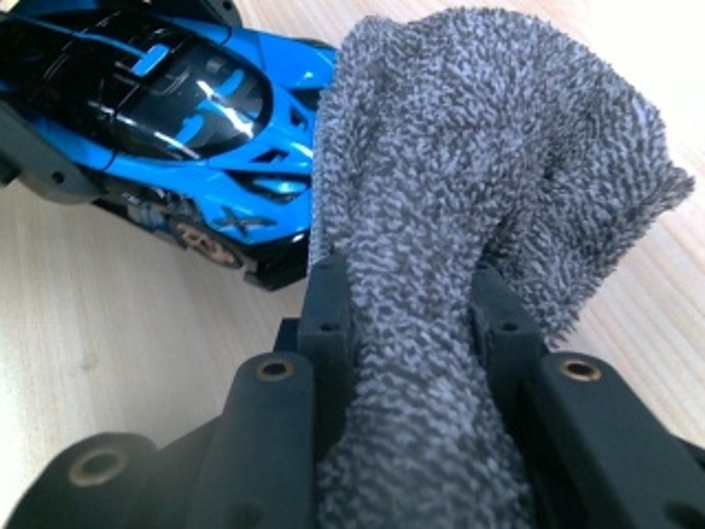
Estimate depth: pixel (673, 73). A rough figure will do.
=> 23 centimeters
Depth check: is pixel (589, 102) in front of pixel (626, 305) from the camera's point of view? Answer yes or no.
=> yes
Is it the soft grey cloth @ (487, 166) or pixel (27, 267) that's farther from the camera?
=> pixel (27, 267)
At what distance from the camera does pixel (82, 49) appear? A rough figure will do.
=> 13 centimeters
